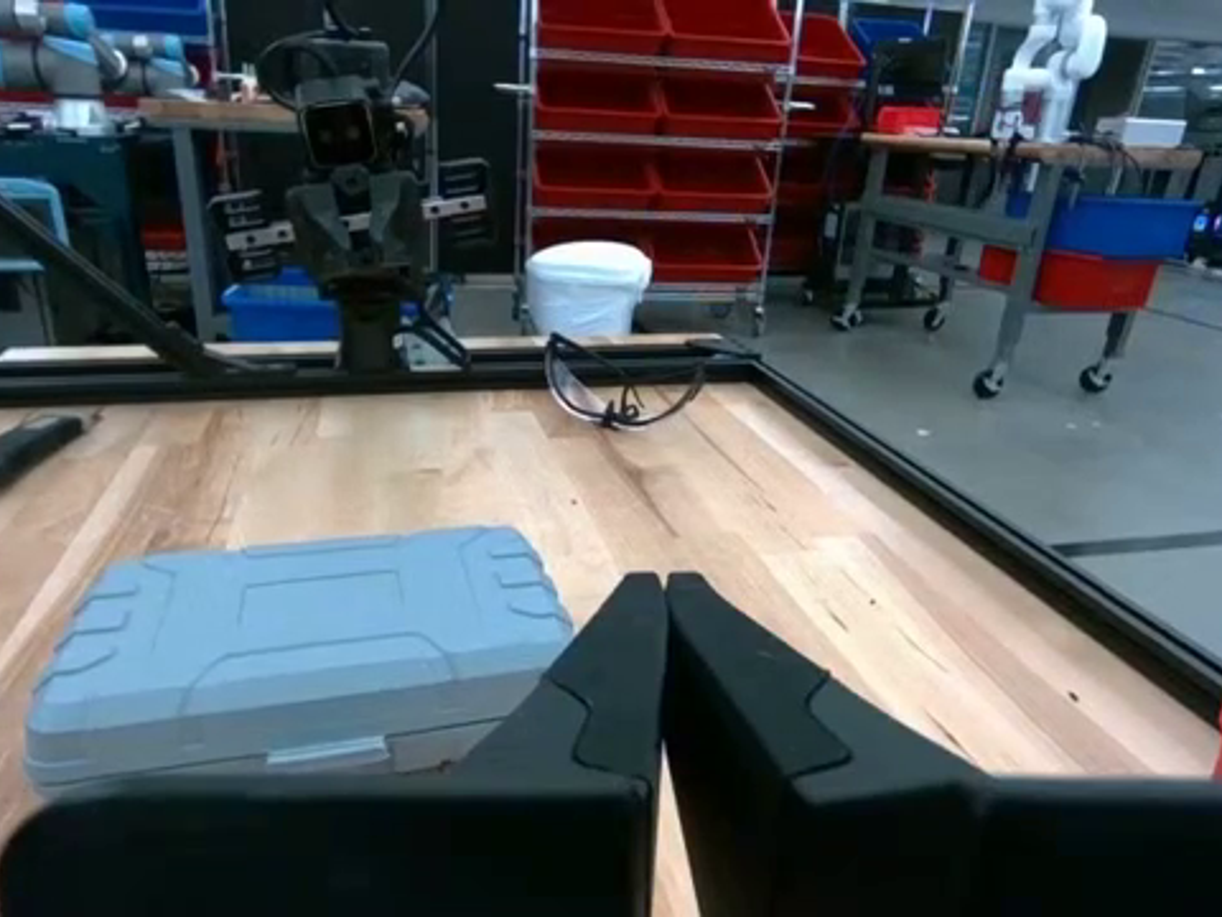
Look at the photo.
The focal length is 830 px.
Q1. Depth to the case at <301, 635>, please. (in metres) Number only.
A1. 0.328

